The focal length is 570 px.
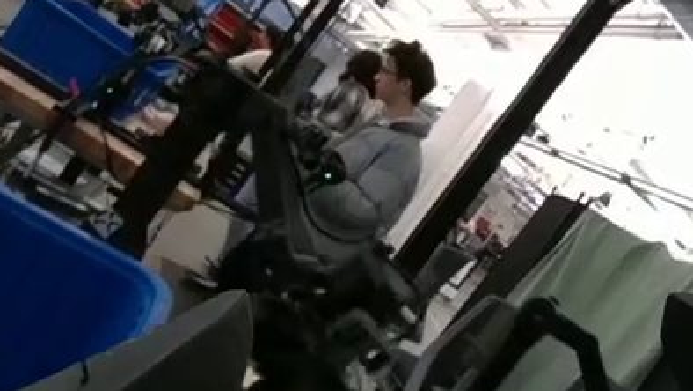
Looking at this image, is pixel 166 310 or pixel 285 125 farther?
pixel 285 125

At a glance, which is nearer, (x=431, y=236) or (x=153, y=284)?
(x=153, y=284)

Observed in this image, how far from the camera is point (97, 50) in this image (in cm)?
205.5

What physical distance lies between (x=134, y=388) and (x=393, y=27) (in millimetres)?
5383

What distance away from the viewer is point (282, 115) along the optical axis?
757 millimetres

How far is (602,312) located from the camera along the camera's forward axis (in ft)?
9.40

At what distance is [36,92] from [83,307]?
1.56m

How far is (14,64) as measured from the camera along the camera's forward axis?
2.00 meters

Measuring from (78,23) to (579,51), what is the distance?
5.865ft

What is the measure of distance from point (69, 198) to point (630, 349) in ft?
9.21

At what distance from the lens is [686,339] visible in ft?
0.30

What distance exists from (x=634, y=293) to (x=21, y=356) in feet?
9.13

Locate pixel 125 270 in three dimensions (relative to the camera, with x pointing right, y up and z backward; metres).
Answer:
(-0.229, -0.080, -0.627)

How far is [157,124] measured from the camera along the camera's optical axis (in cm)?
221.1

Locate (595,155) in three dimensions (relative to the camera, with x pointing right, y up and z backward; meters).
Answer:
(2.107, 0.338, -4.619)

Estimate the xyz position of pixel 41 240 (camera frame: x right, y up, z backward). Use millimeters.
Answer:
(-303, -46, -609)

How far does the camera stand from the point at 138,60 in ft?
6.63

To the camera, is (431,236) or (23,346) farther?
(431,236)

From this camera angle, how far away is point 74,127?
1907 millimetres

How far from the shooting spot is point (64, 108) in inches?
75.82

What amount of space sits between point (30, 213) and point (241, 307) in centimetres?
58.3
